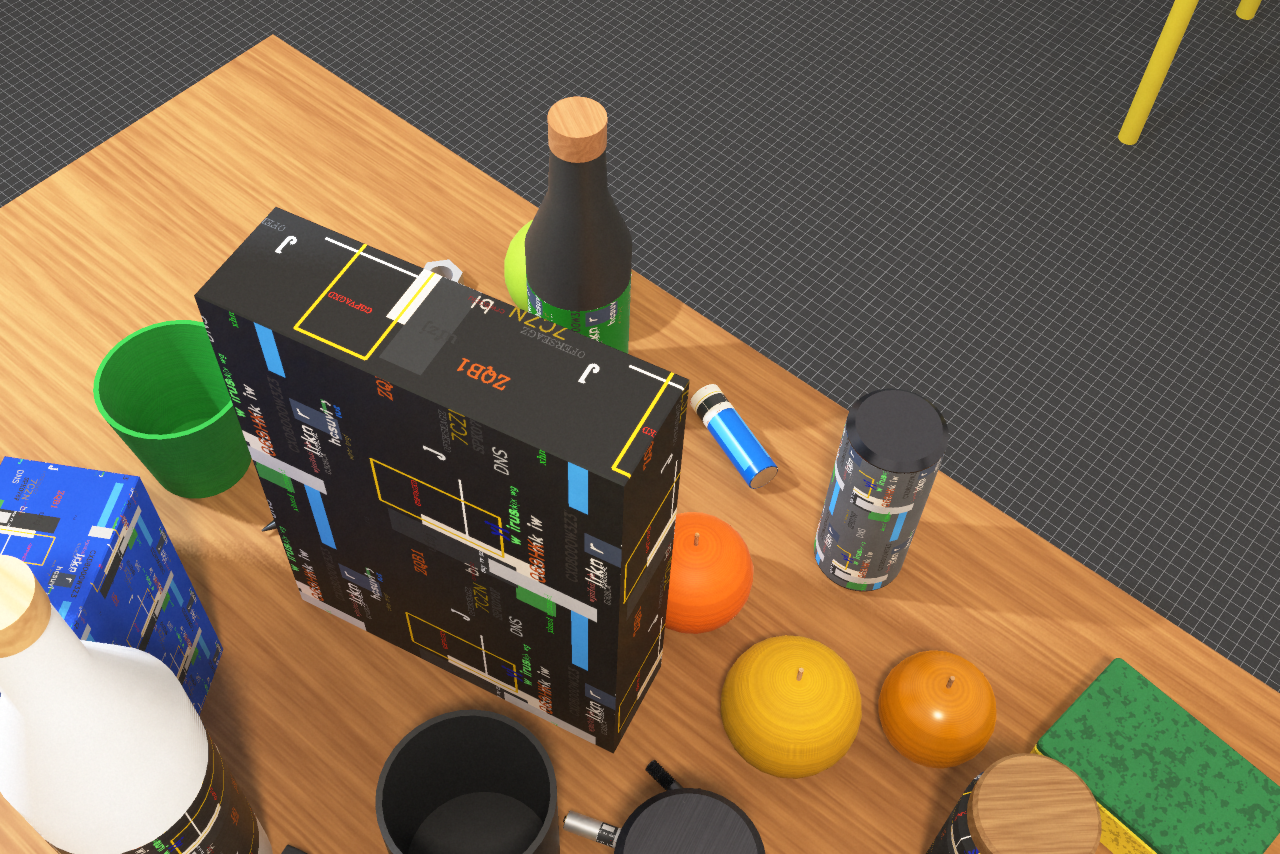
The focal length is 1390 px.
(1) In terms of depth, which comes first from the camera: the box at (x=456, y=469) or the bottle at (x=580, y=232)?
Solution: box
(2) In this picture, how far from the camera is the surface at (x=1161, y=762), in meters? Just the number.
Solution: 0.712
(3) Tell me if the surface at (x=1033, y=526) is nearer to the camera than 0.71 metres. Write 1 for yes and 0 for no.
Solution: 0
(4) How far does the camera sit from the battery at (x=733, y=436), in meters? Just the number.
Solution: 0.844
